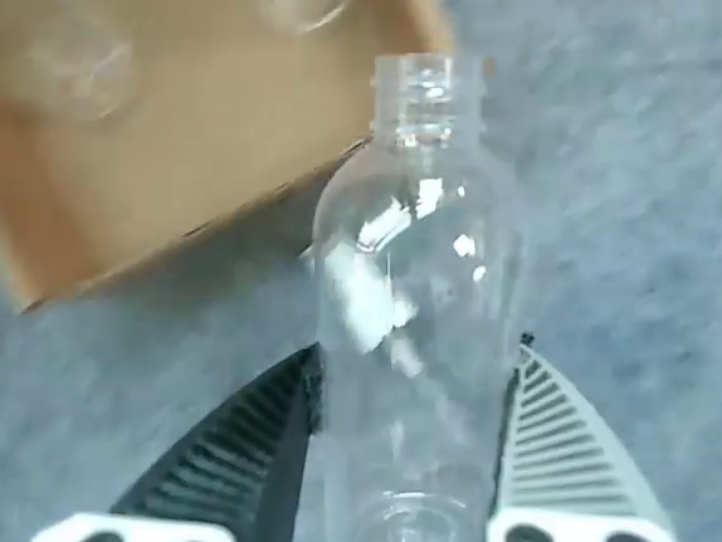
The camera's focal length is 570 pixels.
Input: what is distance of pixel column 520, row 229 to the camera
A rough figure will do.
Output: 20 centimetres
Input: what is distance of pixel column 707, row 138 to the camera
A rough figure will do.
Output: 19 centimetres
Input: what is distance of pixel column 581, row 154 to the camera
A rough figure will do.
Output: 20 centimetres
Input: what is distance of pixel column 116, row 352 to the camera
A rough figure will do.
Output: 22 centimetres
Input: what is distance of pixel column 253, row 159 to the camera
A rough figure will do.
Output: 21 centimetres
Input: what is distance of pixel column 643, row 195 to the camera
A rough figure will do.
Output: 20 centimetres
